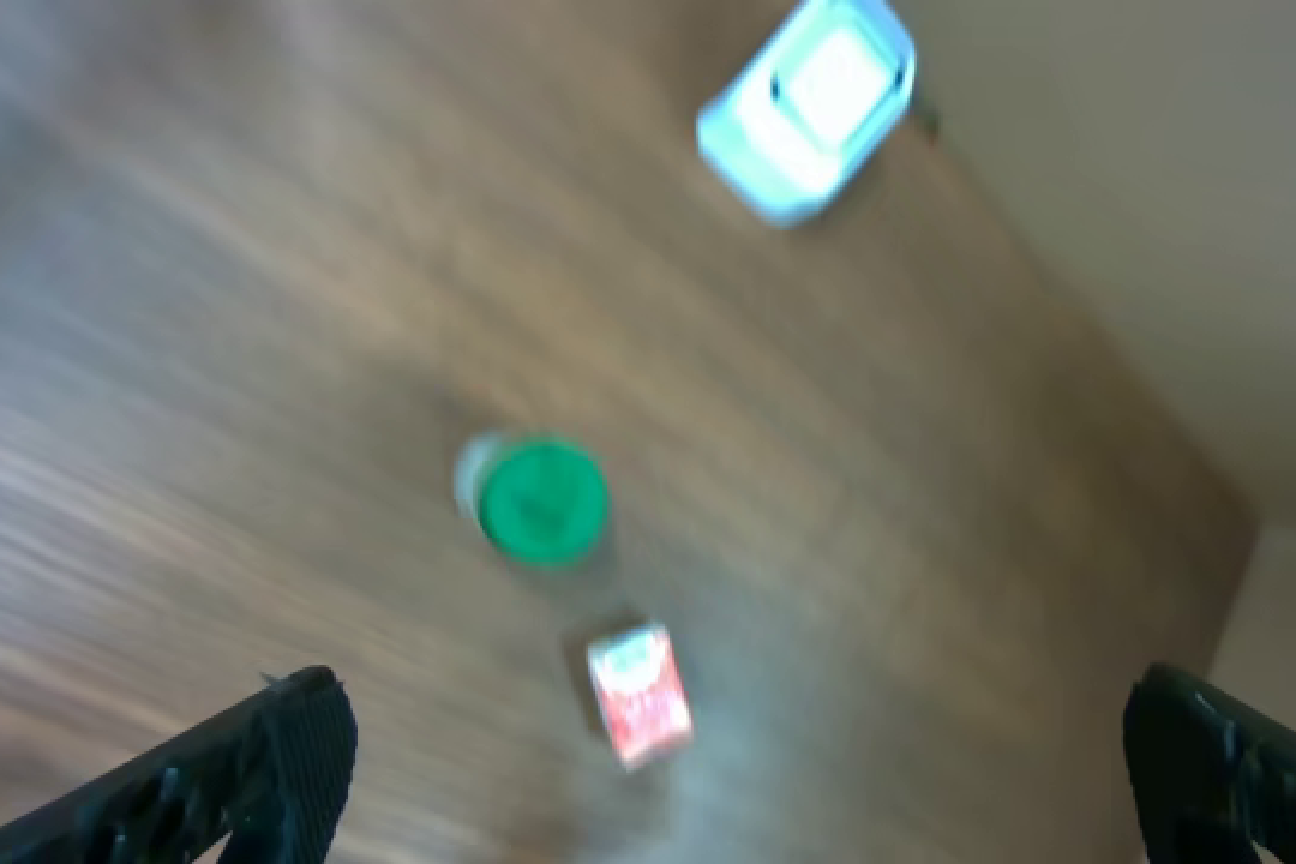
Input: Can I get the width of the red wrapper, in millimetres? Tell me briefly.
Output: Around 54 mm, I'd say.
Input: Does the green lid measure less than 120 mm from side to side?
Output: yep
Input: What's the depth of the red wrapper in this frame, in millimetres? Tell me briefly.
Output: Approximately 498 mm.
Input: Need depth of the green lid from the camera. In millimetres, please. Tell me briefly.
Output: About 406 mm from the camera.
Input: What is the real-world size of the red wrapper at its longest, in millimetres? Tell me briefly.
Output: I'd say 85 mm.
